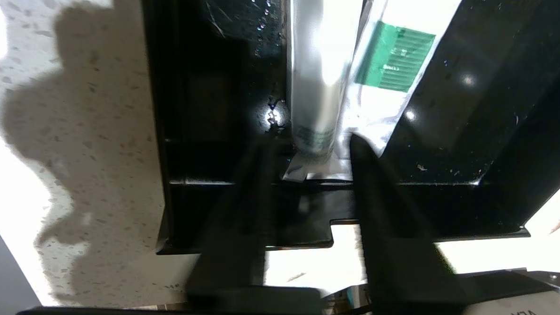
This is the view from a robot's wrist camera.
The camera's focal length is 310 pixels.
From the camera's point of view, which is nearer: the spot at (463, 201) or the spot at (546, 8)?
The spot at (546, 8)
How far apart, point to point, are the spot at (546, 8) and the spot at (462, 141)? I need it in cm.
7.5 centimeters
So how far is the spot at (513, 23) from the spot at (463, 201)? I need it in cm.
10.4 centimeters
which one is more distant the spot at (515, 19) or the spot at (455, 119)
The spot at (455, 119)
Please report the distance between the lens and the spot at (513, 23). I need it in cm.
14.6 centimeters
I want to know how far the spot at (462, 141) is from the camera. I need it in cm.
18.3 centimeters
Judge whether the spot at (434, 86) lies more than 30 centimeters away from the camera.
No
